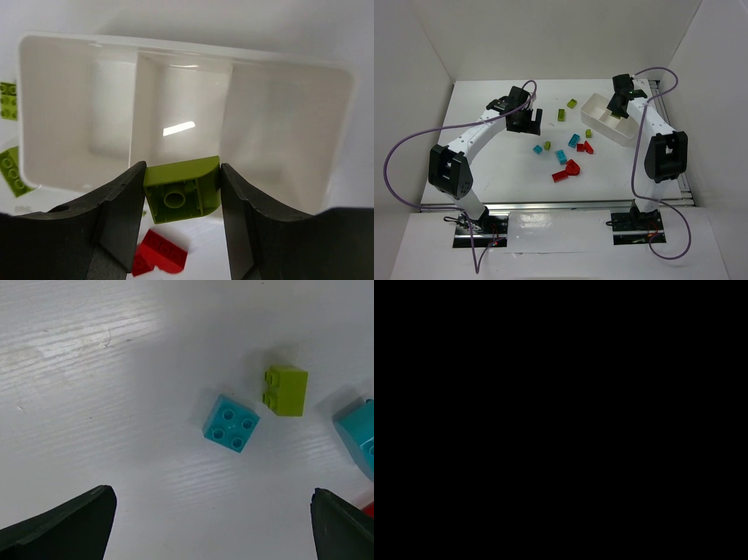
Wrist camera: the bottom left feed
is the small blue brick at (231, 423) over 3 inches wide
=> nope
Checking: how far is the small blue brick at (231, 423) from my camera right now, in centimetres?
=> around 25.6 centimetres
